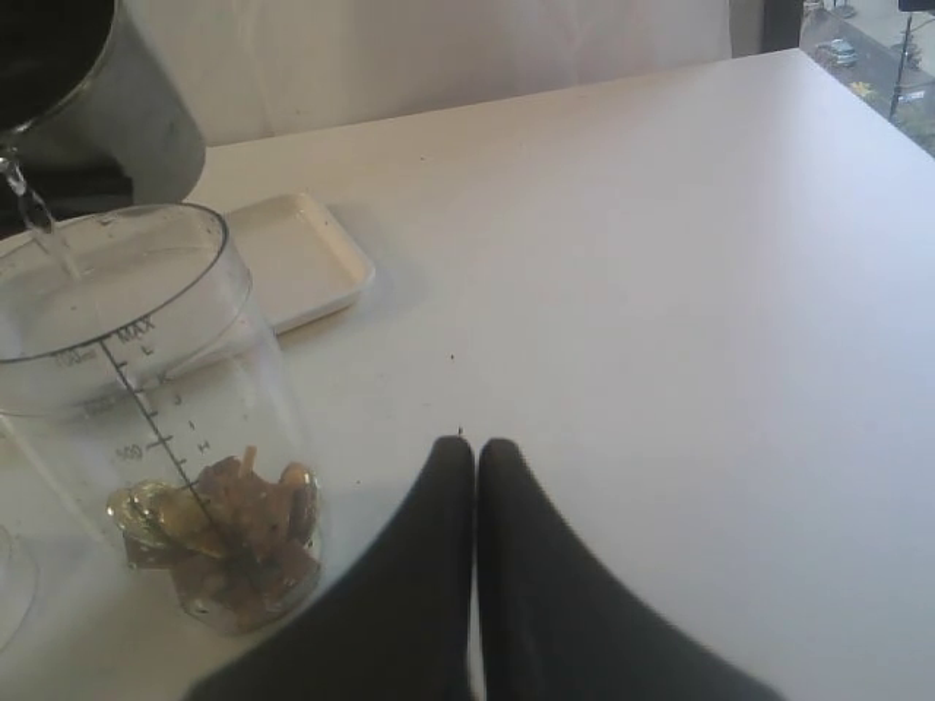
Q: With sorted(objs, key=lambda o: -o.x), would the measuring cup at (148, 400) appear before or after a detection at the image's centre column?
A: after
Q: During a right-to-left gripper sweep in the camera's view, is the measuring cup at (148, 400) reached before or after the gripper's present spot?
A: after
